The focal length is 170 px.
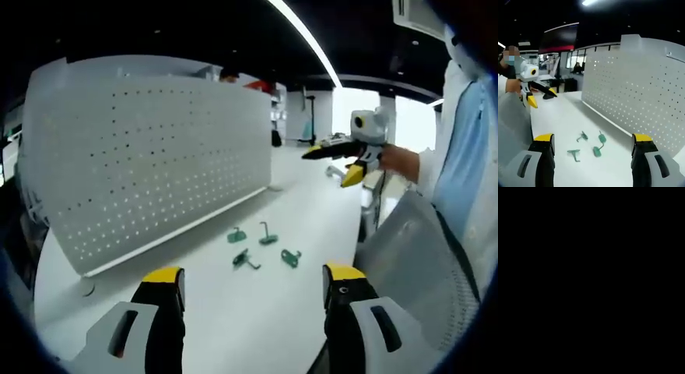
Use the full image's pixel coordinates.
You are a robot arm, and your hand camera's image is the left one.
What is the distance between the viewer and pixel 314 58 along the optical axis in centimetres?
280.2

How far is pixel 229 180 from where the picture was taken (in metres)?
0.48

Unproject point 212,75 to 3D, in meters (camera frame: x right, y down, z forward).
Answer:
(-0.683, -2.007, 2.312)

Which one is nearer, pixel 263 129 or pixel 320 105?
pixel 263 129

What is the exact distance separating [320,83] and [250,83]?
2667 mm

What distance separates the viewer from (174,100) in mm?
289

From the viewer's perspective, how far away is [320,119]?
16.212ft

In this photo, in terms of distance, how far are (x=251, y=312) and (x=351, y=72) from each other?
5476mm

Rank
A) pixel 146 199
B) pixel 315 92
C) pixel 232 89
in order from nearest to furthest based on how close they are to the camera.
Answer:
1. pixel 146 199
2. pixel 232 89
3. pixel 315 92

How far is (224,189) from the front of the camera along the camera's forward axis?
47.6 centimetres

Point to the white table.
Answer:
(256, 328)

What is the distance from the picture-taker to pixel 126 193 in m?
0.26

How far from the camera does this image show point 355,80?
350.5cm

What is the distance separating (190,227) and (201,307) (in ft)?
0.76

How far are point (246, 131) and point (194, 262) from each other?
1.300ft

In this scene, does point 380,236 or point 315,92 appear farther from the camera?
point 315,92

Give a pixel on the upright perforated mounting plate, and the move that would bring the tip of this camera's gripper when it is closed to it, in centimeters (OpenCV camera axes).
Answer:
(148,164), offset (-20.3, -10.4, 16.0)

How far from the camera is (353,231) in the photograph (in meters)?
0.36

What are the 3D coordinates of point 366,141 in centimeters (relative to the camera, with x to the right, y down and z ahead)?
(22.7, -9.7, 25.9)
